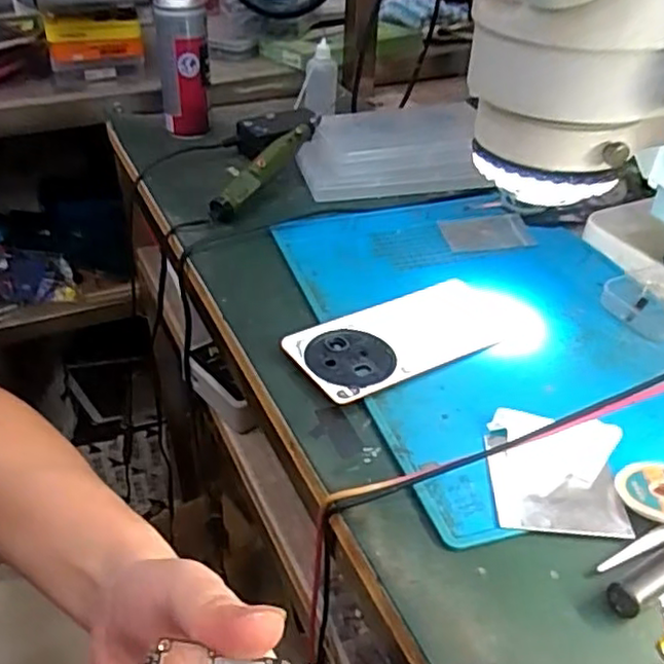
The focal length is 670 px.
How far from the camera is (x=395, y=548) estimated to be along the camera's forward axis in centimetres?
33.3

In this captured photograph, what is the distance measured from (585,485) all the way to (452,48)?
0.725 m

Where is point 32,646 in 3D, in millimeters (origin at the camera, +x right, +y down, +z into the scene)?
(-487, 510, 1032)

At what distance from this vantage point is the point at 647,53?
33.2 cm

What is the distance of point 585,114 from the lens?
35.0 cm

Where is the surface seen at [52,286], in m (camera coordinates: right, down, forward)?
(-0.382, -0.062, 0.909)

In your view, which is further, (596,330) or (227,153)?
(227,153)

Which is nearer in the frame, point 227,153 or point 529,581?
point 529,581

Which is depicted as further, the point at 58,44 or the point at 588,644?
the point at 58,44

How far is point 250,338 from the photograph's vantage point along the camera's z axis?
46.4 centimetres

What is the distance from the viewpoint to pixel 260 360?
0.451 m

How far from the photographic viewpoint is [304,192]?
2.187 ft

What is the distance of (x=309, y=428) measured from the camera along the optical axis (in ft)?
1.312

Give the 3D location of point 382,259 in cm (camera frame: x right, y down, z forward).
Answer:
(4.1, -5.9, 56.5)

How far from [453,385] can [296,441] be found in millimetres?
108

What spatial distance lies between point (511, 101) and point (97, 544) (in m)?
0.307

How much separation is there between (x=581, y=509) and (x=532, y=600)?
64 millimetres

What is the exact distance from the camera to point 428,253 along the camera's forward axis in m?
0.578

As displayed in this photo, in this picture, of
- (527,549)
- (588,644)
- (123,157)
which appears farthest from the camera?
(123,157)

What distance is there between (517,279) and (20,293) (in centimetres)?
66.6

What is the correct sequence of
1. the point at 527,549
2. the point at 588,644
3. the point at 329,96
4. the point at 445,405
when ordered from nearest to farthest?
1. the point at 588,644
2. the point at 527,549
3. the point at 445,405
4. the point at 329,96

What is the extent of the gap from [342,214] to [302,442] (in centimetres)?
28.3

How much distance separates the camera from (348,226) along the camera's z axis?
60.7 centimetres
